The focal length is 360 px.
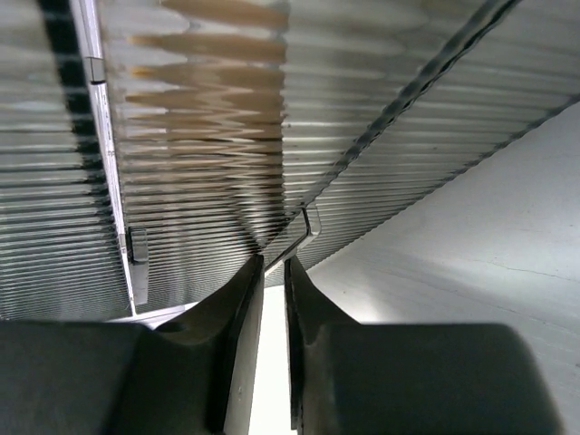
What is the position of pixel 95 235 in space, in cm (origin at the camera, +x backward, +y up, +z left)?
(-9.0, -0.3, 5.0)

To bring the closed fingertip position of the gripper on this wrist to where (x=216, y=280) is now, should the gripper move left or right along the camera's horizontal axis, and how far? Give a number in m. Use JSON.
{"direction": "left", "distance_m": 0.032}

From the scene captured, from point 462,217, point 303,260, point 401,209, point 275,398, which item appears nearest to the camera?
point 462,217

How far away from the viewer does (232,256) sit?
14.4 cm

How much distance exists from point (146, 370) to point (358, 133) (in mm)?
59

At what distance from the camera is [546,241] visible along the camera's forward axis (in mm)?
98

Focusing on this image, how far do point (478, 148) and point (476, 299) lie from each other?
53 mm

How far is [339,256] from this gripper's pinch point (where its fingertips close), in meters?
0.06

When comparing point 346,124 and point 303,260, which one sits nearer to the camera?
point 346,124

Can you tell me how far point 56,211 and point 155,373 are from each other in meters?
0.05

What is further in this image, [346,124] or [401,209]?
[401,209]

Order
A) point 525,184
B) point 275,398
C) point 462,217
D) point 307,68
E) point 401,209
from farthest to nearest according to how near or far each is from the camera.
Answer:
point 275,398
point 401,209
point 462,217
point 525,184
point 307,68

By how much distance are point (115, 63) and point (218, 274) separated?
0.438 ft

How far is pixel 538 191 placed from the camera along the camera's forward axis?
0.10 m

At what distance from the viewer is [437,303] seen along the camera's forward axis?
0.450ft

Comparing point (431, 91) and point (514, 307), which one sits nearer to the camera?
point (431, 91)

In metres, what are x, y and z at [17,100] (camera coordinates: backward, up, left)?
(-0.046, 0.016, 0.036)

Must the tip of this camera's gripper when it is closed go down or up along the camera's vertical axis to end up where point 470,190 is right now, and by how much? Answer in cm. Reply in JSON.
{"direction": "up", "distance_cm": 2.7}

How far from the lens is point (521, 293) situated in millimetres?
106

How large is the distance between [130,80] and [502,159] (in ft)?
0.34

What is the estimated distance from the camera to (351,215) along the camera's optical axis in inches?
5.22

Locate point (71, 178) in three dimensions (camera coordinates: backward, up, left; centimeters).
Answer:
(-6.4, 0.8, 4.0)

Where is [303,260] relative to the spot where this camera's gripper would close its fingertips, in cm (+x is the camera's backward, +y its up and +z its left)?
(-4.6, -0.4, -1.3)

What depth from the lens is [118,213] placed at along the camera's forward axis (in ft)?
0.27

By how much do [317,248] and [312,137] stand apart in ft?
0.36

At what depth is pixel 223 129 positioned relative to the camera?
0.06 m

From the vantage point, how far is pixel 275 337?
308mm
